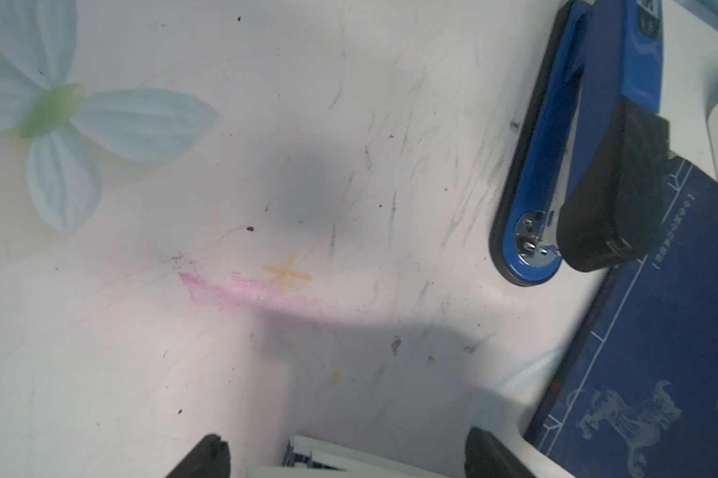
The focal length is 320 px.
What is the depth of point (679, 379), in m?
0.181
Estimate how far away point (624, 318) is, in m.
0.183
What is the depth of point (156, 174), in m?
0.151
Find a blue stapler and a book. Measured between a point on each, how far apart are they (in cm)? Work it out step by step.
Blue stapler: at (584, 214), depth ≈ 12.9 cm
Book: at (673, 410), depth ≈ 17.9 cm
Offset across the image ≈ 13.1 cm
Depth offset = 17.9 - 12.9 = 5.0 cm
Total distance = √(offset across the image² + depth offset²) = √(13.1² + 5.0²) = 14.0 cm
